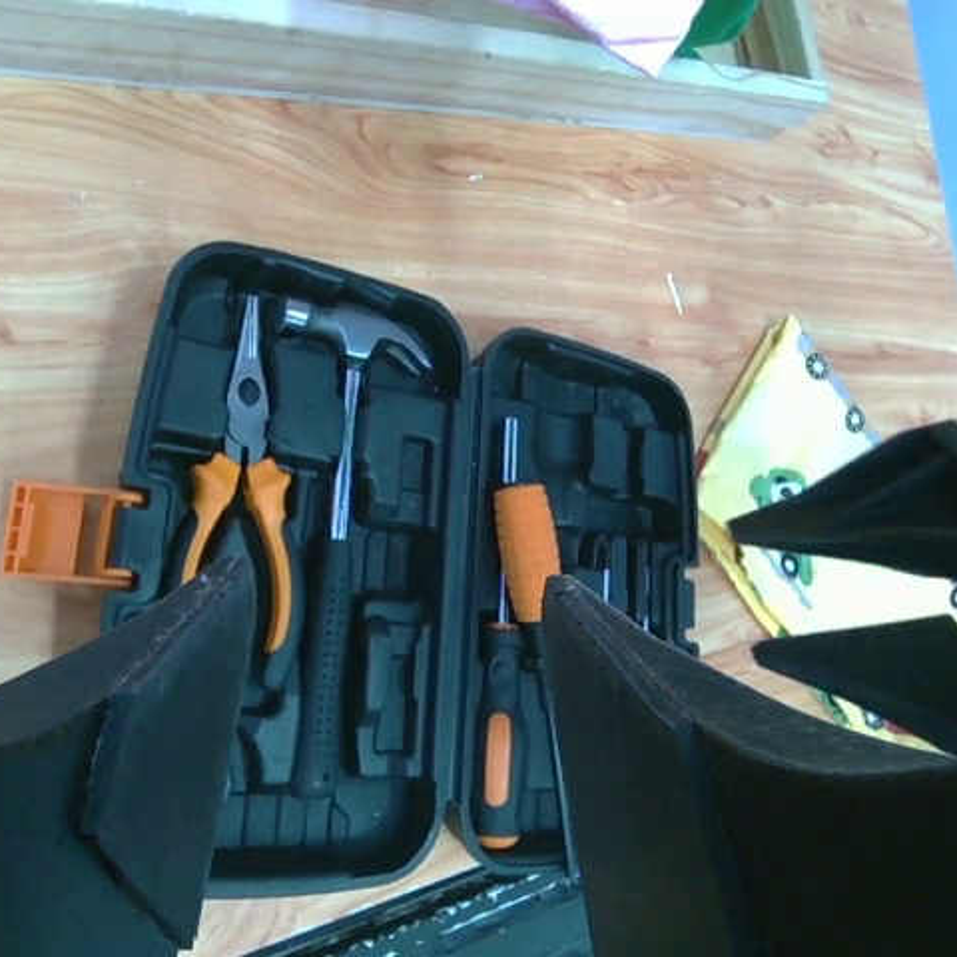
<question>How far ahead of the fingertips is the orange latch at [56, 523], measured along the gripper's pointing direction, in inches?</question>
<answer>About 3.7 inches.</answer>
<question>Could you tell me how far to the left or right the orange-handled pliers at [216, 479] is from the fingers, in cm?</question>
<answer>Left by 7.3 centimetres.</answer>
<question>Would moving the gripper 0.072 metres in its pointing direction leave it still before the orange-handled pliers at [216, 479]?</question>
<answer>Yes.</answer>
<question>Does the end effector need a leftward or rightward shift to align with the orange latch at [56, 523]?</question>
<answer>Left.</answer>
